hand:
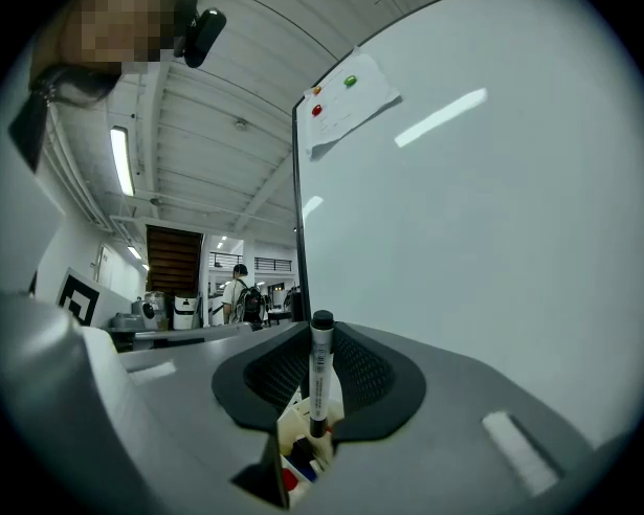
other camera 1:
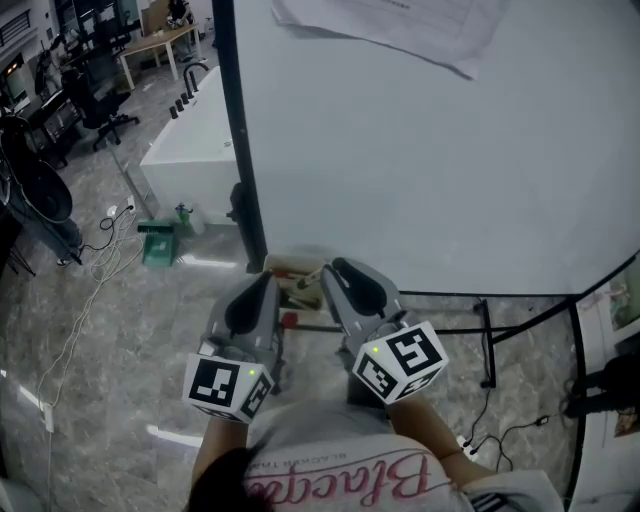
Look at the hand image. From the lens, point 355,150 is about 20 cm away.
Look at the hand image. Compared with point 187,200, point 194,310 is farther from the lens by 69 cm.
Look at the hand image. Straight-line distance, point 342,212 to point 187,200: 300 cm.
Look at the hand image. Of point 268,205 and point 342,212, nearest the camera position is point 342,212.
